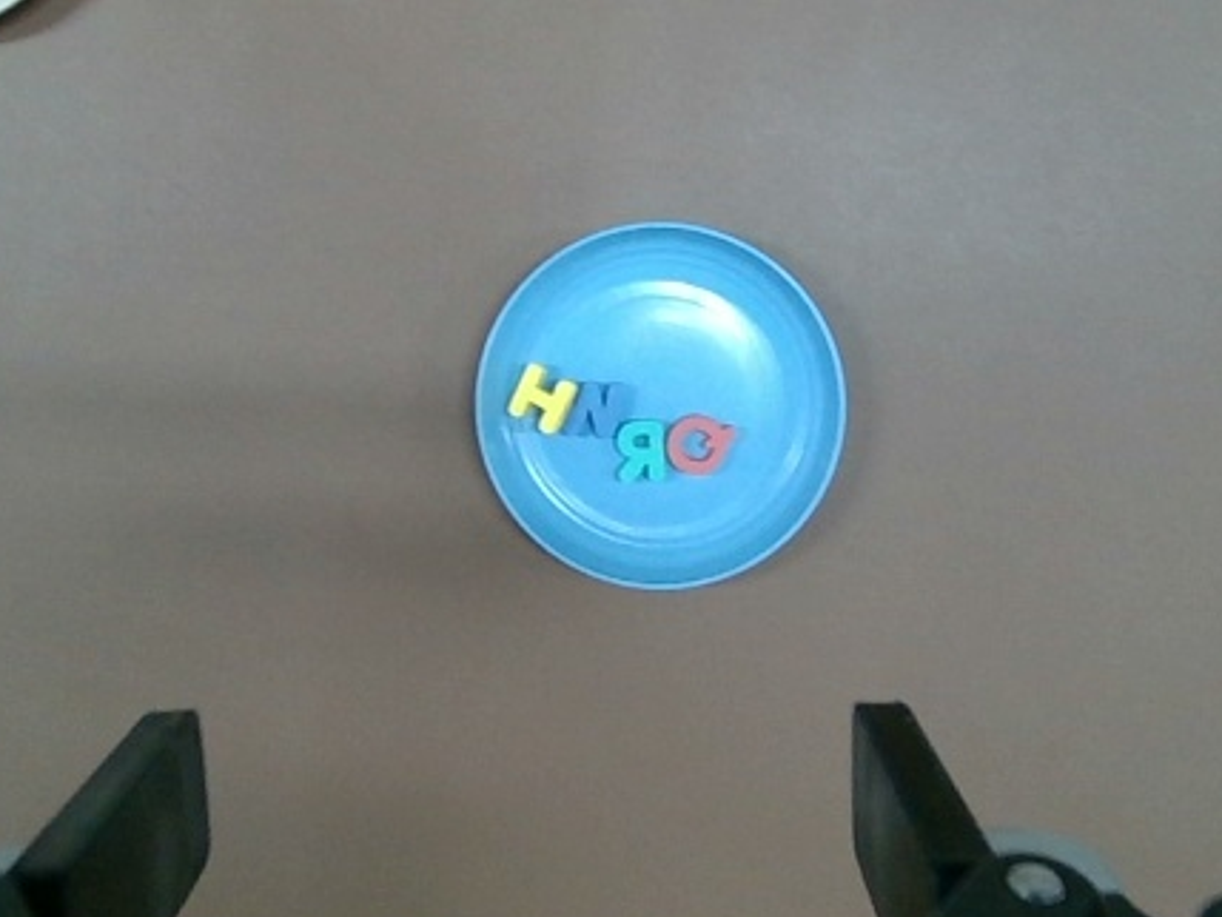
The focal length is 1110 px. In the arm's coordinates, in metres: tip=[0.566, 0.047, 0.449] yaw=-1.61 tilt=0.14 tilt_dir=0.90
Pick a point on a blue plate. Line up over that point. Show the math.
Blue plate: at (659, 371)
Going straight down, the gripper lands at: (666, 398)
Offset right in the image ≈ -0.004 m
Offset up in the image ≈ 0.015 m
Image right, in the arm's axes = (cos(yaw), sin(yaw)) = (cos(-1.61), sin(-1.61)) = (-0.039, -0.999)
Image up, in the arm's axes = (-sin(yaw), cos(yaw)) = (0.999, -0.039)
Move = offset right × image right + offset up × image up = -0.004 × (-0.039, -0.999) + 0.015 × (0.999, -0.039) = (0.015, 0.003) m
Goal = tip + move = (0.566, 0.047) + (0.015, 0.003) = (0.581, 0.050) m
Length of the move = √(0.015² + 0.003²) = 0.015 m
Lined up before the move (within 0.02 m)? 0.015 < 0.02, so yes
